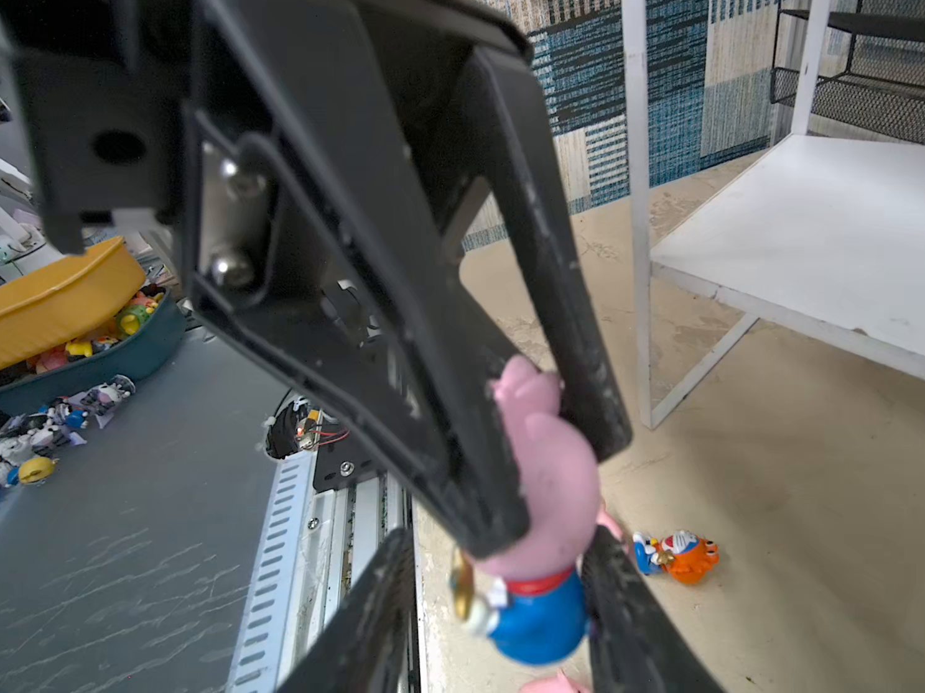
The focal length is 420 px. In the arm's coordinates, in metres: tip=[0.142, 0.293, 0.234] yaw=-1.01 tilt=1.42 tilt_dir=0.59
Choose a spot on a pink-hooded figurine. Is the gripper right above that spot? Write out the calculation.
Pink-hooded figurine: at (536, 629)
Spot straight below the gripper: (494, 554)
Error right in the image ~ 0.010 m
Error up in the image ~ -0.018 m
Image right, in the arm's axes = (cos(yaw), sin(yaw)) = (cos(-1.01), sin(-1.01)) = (0.532, -0.847)
Image up, in the arm's axes = (-sin(yaw), cos(yaw)) = (0.847, 0.532)
Move = error right * image right + error up * image up = 0.010 * (0.532, -0.847) + (-0.018) * (0.847, 0.532) = (-0.010, -0.018) m
Target = tip + move = (0.142, 0.293) + (-0.010, -0.018) = (0.132, 0.275) m
Distance to move = sqrt((-0.010)**2 + (-0.018)**2) = 0.021 m
Lined up (within 0.02 m)? 0.021 >= 0.02, so no
